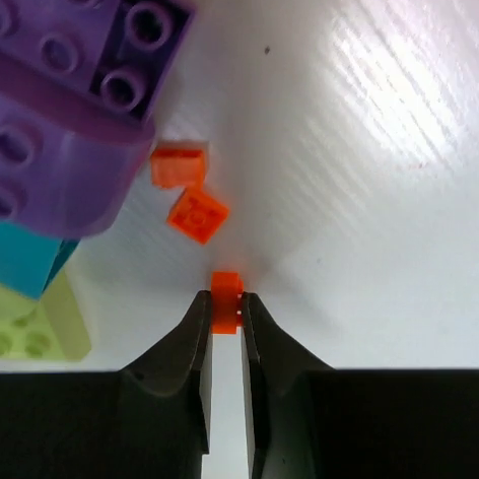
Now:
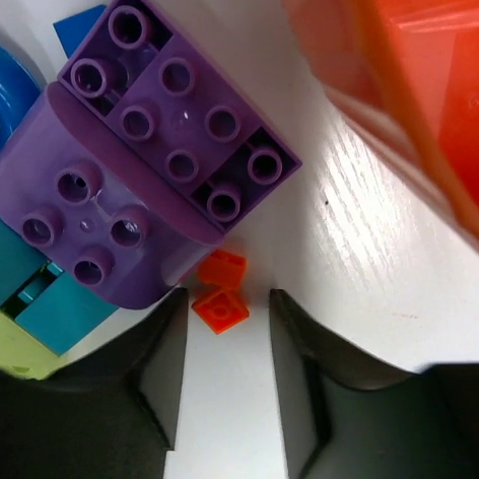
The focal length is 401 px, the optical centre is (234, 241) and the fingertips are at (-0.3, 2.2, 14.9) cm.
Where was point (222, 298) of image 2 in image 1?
[193, 203]
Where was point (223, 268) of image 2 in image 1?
[180, 166]
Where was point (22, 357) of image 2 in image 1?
[9, 310]
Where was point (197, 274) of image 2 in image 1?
[153, 182]
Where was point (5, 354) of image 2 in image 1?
out of view
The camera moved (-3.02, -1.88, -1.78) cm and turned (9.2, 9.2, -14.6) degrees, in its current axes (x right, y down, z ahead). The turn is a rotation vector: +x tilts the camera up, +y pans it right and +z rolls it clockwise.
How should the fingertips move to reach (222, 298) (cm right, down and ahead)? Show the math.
In image 1: (193, 203)
Lens distortion: small
Corrected for the turn = (193, 203) rotated by (-9.2, -9.2, 14.6) degrees = (130, 249)
Disparity in x = 130 − 222 = -92 px
Pixels from centre = 130 − 234 = -104 px
Depth = (focal length × move right − pixels from centre × move ahead) ÷ disparity = (401 × (-3.02) − (-104) × (-1.78)) ÷ (-92) = (-1211.02 − 185.12) ÷ (-92) = -1396.14 ÷ (-92) = 15.2 cm
Right of the camera = (x − centre x) × depth ÷ focal length = (222 − 234) × 15.2 ÷ 401 = -0.5 cm
Down from the camera = (y − centre y) × depth ÷ focal length = (298 − 241) × 15.2 ÷ 401 = 2.2 cm
From the fingertips = (right, down, depth) − fingertips = (-0.5, 2.2, 15.2) − (-0.3, 2.2, 14.9) = (-0.2, 0.0, 0.3) cm
Is that point where the fingertips would close? yes
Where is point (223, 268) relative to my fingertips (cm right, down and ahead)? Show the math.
In image 1: (180, 166)
Lens distortion: small
Corrected for the turn = (180, 166) rotated by (-9.2, -9.2, 14.6) degrees = (128, 210)
Disparity in x = 128 − 223 = -95 px
Pixels from centre = 128 − 234 = -106 px
Depth = (focal length × move right − pixels from centre × move ahead) ÷ disparity = (401 × (-3.02) − (-106) × (-1.78)) ÷ (-95) = (-1211.02 − 188.68) ÷ (-95) = -1399.7 ÷ (-95) = 14.7 cm
Right of the camera = (x − centre x) × depth ÷ focal length = (223 − 234) × 14.7 ÷ 401 = -0.4 cm
Down from the camera = (y − centre y) × depth ÷ focal length = (268 − 241) × 14.7 ÷ 401 = 1.0 cm
From the fingertips = (right, down, depth) − fingertips = (-0.4, 1.0, 14.7) − (-0.3, 2.2, 14.9) = (-0.1, -1.2, -0.2) cm
Is that point where the fingertips would close? maybe
